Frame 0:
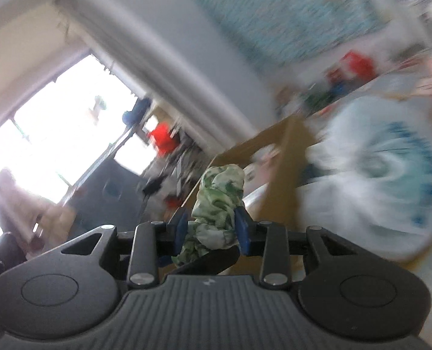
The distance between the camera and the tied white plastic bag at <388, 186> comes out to 17.1 centimetres.
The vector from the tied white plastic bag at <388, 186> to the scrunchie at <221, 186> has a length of 16.1 centimetres.
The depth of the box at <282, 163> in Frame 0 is 33.9 centimetres.
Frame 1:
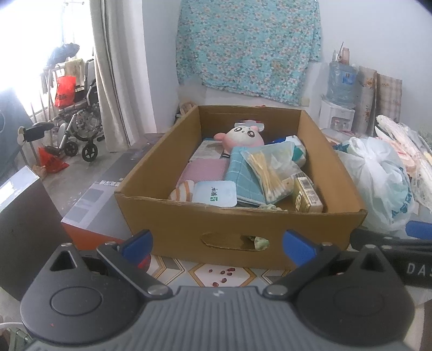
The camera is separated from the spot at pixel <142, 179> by 28.4 centimetres.
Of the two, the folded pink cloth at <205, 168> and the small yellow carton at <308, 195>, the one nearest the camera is the small yellow carton.
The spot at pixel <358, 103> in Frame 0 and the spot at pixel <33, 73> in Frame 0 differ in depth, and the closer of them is the spot at pixel <358, 103> in Frame 0.
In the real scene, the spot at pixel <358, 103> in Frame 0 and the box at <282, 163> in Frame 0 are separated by 15.1 centimetres, point to point.
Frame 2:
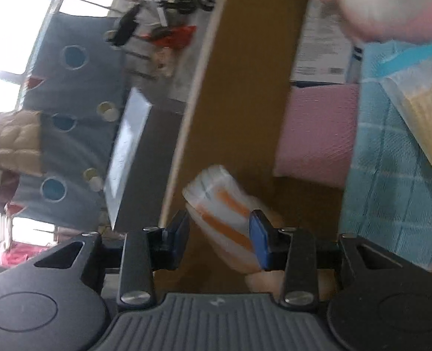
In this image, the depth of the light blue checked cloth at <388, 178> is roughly 17.0 centimetres.
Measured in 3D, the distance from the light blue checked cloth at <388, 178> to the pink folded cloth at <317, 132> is 9.0 centimetres.
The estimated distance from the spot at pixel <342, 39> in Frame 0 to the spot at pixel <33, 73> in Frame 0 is 371.3 centimetres.
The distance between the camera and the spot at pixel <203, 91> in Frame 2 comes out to 23.0 centimetres.
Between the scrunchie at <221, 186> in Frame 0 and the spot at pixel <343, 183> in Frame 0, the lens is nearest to the scrunchie at <221, 186> in Frame 0.
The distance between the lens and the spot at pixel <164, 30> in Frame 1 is 146.9 centimetres.
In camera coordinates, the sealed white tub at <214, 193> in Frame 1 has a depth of 32.0 centimetres.
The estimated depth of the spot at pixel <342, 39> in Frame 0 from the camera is 129.8 centimetres.
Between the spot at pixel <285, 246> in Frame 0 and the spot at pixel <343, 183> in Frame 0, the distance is 19.7 centimetres.
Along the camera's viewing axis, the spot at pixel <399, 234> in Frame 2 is 16.7 centimetres out.
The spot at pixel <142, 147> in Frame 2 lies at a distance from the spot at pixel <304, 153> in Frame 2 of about 97.3 centimetres.
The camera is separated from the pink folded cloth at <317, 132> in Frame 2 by 24.4 centimetres.
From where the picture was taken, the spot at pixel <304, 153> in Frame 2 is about 25.6 centimetres away.
